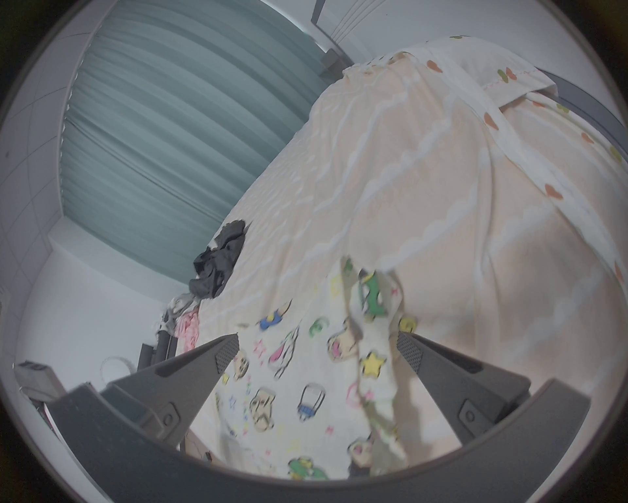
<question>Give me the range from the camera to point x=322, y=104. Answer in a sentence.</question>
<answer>The estimated depth of point x=322, y=104 from the camera is 423 mm.</answer>
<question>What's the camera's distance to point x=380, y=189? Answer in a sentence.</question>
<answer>The range from the camera to point x=380, y=189 is 180 mm.</answer>
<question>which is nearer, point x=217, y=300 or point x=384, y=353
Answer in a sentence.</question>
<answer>Between point x=384, y=353 and point x=217, y=300, the nearer to the camera turns out to be point x=384, y=353.</answer>
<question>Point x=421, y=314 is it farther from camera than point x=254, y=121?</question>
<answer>Nope.</answer>
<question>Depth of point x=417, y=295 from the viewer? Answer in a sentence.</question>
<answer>The range from the camera to point x=417, y=295 is 130 mm.</answer>
